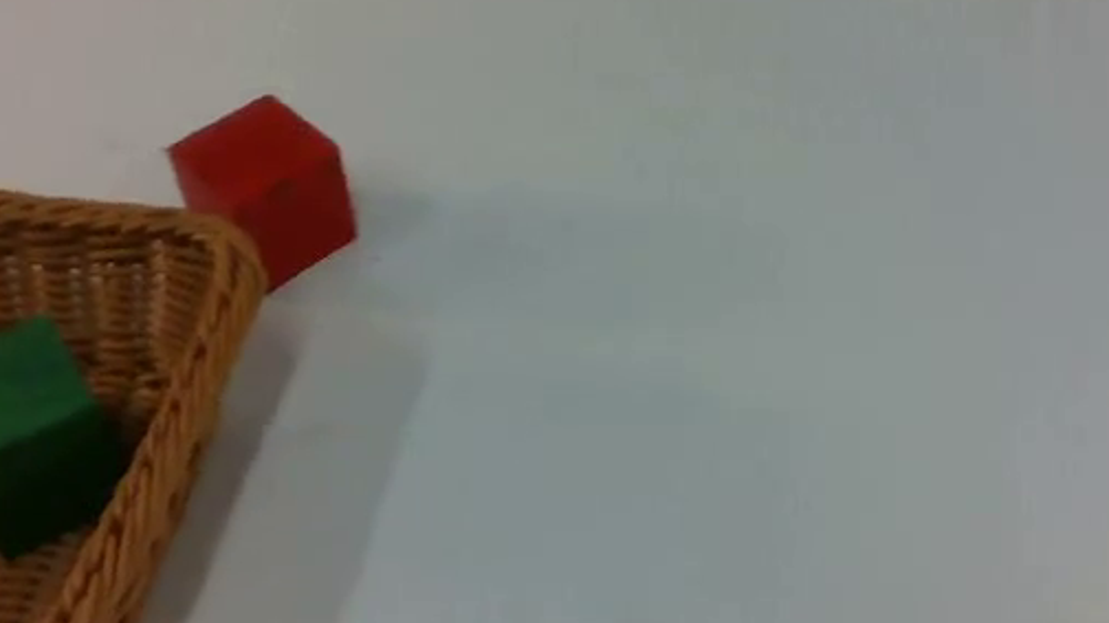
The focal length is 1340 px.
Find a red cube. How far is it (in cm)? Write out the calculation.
Position in the image: (258, 168)
Edge pixels: (225, 118), (313, 260)
Size in the image = √((313 - 225)² + (260 - 118)²) = 167 px
Real size ≈ 6.5 cm
Distance from the camera = focal length · real size / size in the image = 1340 · 6.5 / 167 = 52.2 cm
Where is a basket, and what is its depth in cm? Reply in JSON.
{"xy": [152, 289], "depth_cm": 48.8}
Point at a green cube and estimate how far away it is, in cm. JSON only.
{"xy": [25, 443], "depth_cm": 42.3}
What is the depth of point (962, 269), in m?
0.544
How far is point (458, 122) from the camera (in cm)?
61.5
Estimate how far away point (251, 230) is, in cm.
52.2
